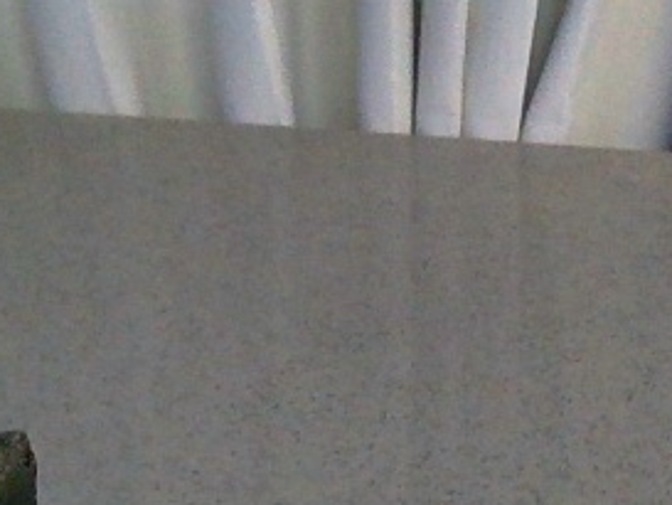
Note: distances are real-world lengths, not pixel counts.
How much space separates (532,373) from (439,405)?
0.167 ft

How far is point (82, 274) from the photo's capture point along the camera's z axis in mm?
558

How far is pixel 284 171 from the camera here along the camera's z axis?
0.656m

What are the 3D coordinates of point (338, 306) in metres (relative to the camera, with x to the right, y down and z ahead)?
(0.002, 0.029, 0.523)

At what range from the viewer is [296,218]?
60.2 cm

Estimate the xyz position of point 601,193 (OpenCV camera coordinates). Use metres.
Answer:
(0.167, -0.037, 0.611)

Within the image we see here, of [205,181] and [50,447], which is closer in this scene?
[50,447]

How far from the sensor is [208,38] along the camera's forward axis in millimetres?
702

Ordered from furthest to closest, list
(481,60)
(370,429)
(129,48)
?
1. (129,48)
2. (481,60)
3. (370,429)

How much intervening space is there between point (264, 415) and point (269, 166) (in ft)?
0.803

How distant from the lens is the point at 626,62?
0.636 meters

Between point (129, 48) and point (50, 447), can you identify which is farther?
point (129, 48)

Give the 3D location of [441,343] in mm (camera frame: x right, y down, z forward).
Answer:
(53, 46, 493)

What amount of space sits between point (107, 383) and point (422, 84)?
1.026 feet

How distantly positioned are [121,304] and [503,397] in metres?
0.212

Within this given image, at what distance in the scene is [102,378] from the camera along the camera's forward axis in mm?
481

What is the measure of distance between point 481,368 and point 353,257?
0.118m

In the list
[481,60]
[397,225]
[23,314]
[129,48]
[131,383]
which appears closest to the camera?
[131,383]

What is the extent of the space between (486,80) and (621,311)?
0.209m

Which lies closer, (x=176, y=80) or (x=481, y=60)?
(x=481, y=60)

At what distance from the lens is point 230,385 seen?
0.472 metres

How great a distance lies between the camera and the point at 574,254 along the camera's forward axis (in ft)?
1.818

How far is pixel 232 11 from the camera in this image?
2.191 feet
